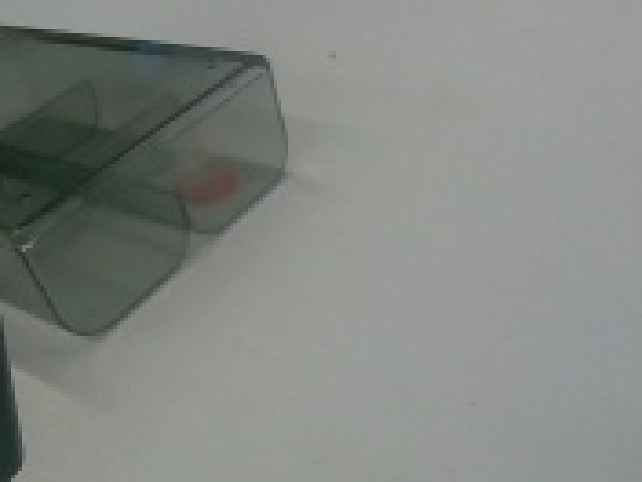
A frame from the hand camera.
Between the point at x=63, y=206 and the point at x=264, y=140, the one closer to the camera is the point at x=63, y=206.
The estimated depth of the point at x=603, y=180 from the camera is 11.2in.
As far as I can tell, the point at x=574, y=465 is 7.5in from the camera.
The camera sees the point at x=523, y=60 at a depth of 14.7in.
